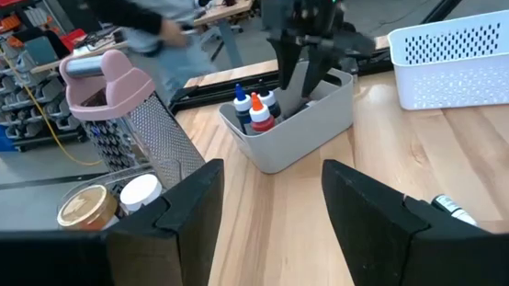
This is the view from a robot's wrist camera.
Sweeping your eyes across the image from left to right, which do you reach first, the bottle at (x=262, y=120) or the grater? The grater
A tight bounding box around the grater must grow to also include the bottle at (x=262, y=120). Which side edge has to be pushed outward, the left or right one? Right
